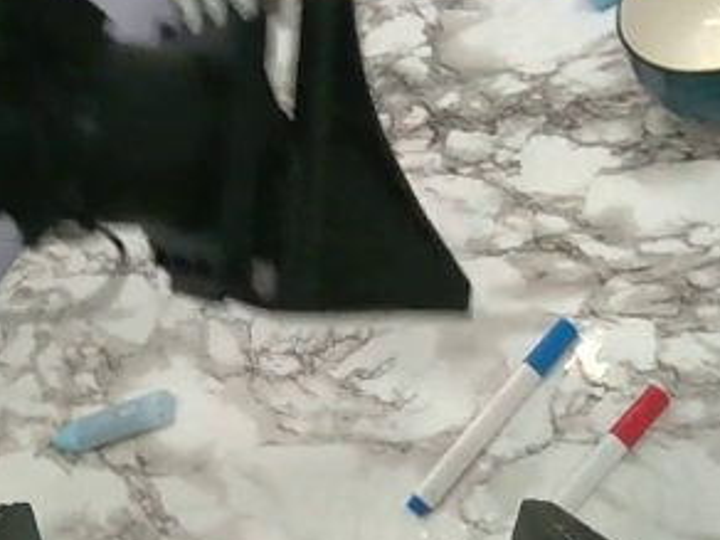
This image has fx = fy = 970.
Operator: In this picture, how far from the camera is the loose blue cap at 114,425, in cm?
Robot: Depth: 61.2 cm.
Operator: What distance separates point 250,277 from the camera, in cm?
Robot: The depth is 28.5 cm.
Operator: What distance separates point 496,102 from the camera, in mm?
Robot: 626 mm or so.
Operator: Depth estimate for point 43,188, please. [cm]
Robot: That's 26.4 cm.
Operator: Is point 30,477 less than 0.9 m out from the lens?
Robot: Yes
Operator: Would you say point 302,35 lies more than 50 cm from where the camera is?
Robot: No
